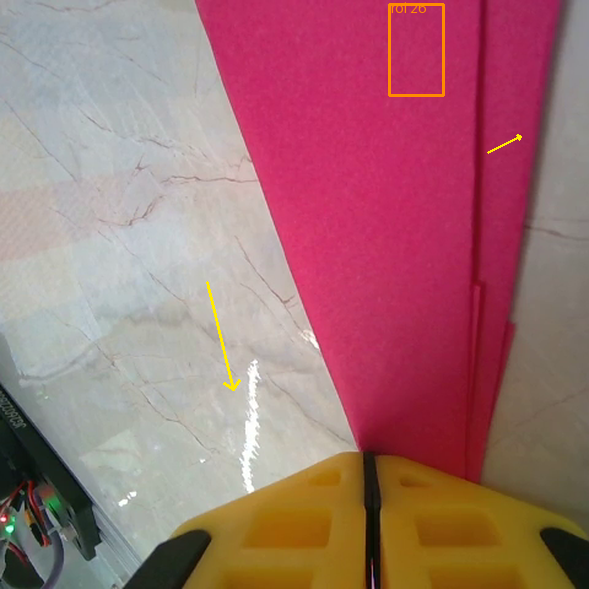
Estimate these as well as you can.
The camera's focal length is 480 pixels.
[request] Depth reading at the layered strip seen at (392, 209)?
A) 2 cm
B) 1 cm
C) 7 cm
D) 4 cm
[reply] C) 7 cm
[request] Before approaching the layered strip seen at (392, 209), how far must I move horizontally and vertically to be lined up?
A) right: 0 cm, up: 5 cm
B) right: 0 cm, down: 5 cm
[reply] A) right: 0 cm, up: 5 cm
